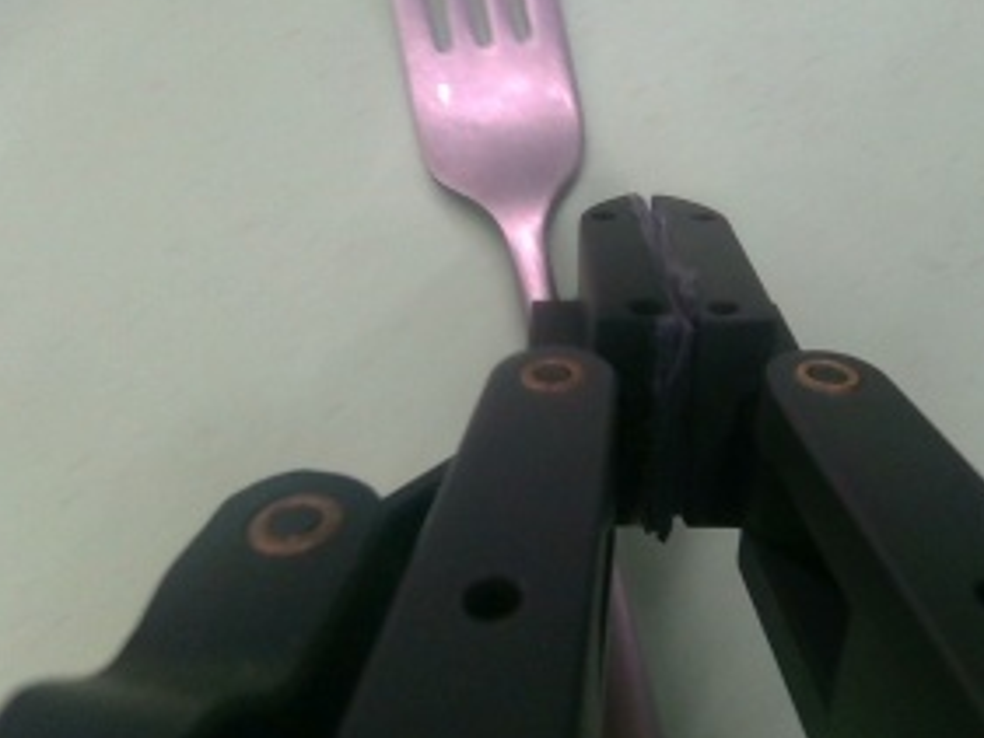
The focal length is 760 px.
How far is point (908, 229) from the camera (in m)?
0.123
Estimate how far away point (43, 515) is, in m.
0.102
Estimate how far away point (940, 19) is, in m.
0.127
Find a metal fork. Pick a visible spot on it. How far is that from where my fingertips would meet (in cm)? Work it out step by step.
Where the fingertips would meet: at (629, 303), depth ~ 10.8 cm
Metal fork: at (488, 75), depth ~ 11.6 cm
Ahead = object depth - fingertip depth = 11.6 - 10.8 = 0.8 cm
Right of the fingertips ~ -2.1 cm
Down from the fingertips ~ -3.5 cm
Straight-line distance = sqrt(ahead**2 + right**2 + down**2) = sqrt(0.8**2 + (-2.1)**2 + (-3.5)**2) = 4.2 cm
